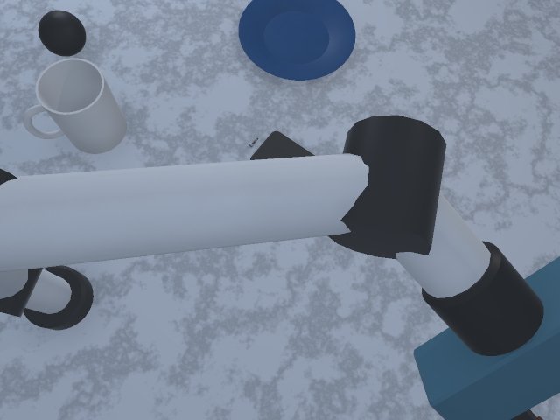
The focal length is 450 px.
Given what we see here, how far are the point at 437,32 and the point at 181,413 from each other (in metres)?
0.714

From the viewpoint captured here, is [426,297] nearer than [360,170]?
No

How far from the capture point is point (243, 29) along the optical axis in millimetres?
733

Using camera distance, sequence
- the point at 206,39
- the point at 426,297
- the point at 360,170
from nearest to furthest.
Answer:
1. the point at 360,170
2. the point at 426,297
3. the point at 206,39

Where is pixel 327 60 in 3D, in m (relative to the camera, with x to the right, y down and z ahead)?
(0.077, -0.242, 0.726)

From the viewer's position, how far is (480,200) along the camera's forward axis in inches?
26.20

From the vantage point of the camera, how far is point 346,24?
2.453 feet

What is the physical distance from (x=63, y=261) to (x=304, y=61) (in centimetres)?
60.0

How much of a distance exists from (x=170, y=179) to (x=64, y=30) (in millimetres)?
575

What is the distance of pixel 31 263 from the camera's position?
210 millimetres

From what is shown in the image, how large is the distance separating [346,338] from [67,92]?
0.515 meters

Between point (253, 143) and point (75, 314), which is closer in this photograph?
point (75, 314)

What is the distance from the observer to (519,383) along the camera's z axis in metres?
0.274

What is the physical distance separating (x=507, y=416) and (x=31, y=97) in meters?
0.730

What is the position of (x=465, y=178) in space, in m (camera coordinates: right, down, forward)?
(0.281, -0.047, 0.677)

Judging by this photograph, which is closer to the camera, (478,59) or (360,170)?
(360,170)

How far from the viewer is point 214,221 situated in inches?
8.65

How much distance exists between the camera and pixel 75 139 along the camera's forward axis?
2.049 ft

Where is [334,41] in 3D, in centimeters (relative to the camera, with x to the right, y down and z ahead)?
(9.1, -28.0, 74.4)

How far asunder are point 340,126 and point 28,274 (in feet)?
1.541

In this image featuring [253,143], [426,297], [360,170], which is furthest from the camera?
[253,143]

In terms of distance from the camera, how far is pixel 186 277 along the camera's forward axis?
1.986ft

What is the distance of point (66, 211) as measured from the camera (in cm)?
20.3
